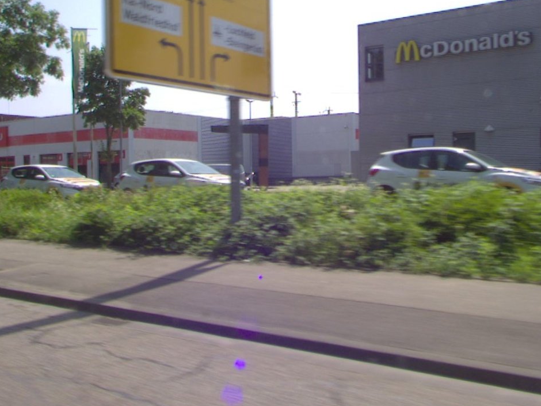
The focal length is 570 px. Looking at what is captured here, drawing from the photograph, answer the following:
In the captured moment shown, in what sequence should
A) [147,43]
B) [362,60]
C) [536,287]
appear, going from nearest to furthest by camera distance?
[536,287] < [147,43] < [362,60]

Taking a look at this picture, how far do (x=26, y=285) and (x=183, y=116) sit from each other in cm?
4826

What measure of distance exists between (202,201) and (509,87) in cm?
1715

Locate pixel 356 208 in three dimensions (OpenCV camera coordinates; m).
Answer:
(1.66, 0.10, 10.92)

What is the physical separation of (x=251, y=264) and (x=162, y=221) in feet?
8.42

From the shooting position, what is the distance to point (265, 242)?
9248 millimetres

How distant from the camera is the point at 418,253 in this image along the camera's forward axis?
8014 millimetres

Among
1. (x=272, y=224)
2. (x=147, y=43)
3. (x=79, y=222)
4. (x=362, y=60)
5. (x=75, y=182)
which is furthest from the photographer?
(x=362, y=60)

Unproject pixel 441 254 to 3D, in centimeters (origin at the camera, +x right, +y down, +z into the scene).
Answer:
(243, 71, 807)

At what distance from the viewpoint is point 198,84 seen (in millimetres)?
8756

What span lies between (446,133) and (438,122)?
0.59 meters

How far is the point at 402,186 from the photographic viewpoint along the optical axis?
12394 millimetres

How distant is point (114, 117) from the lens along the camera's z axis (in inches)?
1260

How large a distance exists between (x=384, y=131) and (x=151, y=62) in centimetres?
2026

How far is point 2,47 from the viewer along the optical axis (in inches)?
878

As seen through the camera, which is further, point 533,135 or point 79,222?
point 533,135

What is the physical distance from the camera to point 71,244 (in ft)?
38.4

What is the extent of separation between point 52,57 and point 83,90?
949cm

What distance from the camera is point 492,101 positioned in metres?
24.1

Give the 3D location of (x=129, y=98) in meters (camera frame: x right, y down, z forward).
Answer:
(-8.84, -6.30, 35.19)

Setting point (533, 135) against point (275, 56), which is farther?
point (533, 135)

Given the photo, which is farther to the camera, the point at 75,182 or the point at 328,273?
the point at 75,182

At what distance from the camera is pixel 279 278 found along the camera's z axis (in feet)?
25.7
